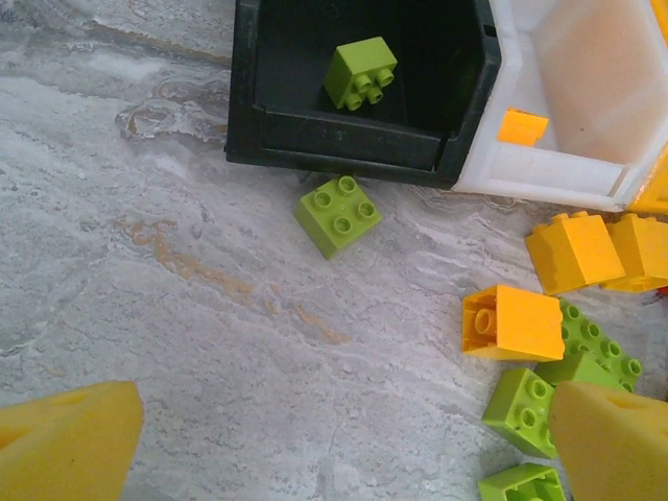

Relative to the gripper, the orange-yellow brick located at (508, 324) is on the right.
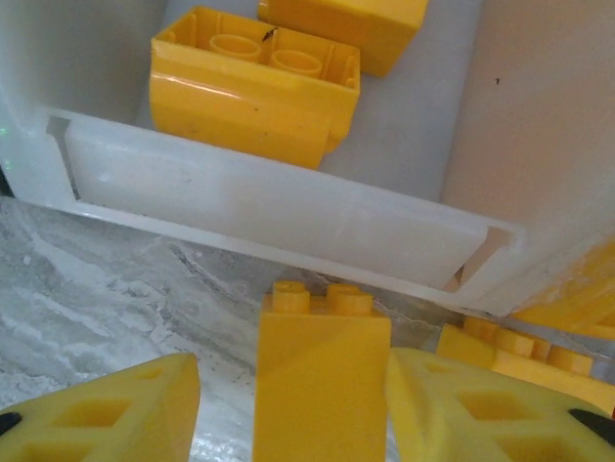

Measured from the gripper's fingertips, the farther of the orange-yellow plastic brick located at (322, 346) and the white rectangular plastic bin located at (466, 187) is the white rectangular plastic bin.
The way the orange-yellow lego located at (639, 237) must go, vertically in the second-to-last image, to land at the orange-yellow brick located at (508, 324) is down.
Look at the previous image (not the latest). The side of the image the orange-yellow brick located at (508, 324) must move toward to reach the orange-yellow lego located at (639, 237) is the right.
